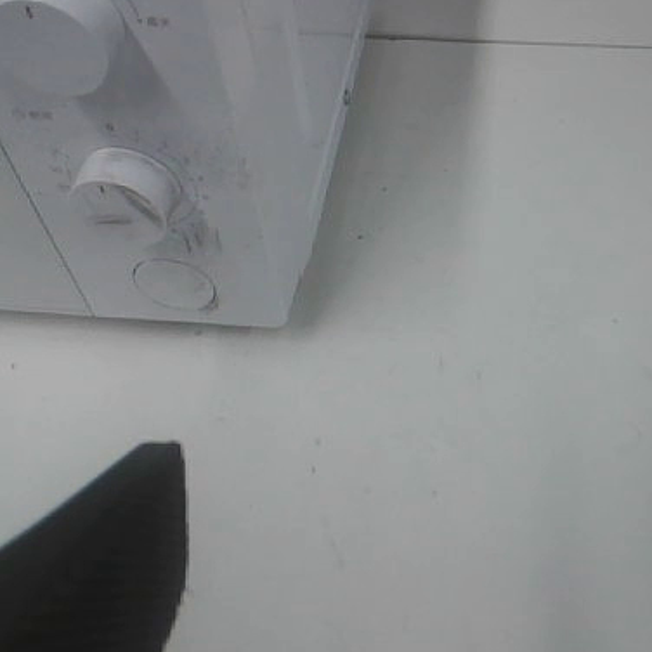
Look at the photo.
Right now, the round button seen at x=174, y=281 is 289 millimetres from the gripper tips.
